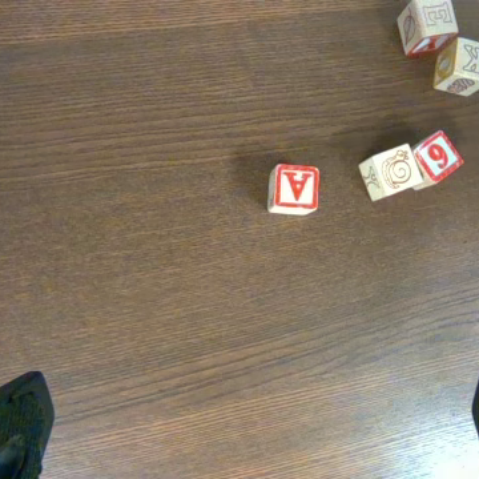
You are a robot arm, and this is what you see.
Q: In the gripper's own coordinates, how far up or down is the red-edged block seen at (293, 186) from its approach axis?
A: 24mm down
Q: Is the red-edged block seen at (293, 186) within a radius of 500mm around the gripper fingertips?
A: Yes
